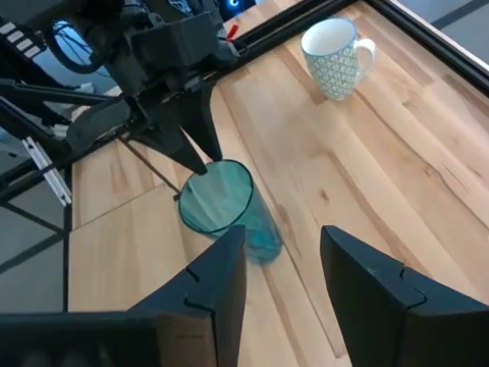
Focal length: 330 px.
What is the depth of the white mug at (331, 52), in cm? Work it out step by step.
True size ≈ 12.0 cm
Opposite edges: (307, 29), (360, 80)
Apparent size = sqrt((360 - 307)^2 + (80 - 29)^2) = 74 px
Distance from the camera = focal length * true size / apparent size = 330 * 12.0 / 74 = 53.5 cm
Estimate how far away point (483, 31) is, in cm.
163.2
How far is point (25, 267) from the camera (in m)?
1.831
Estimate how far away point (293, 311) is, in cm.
42.4
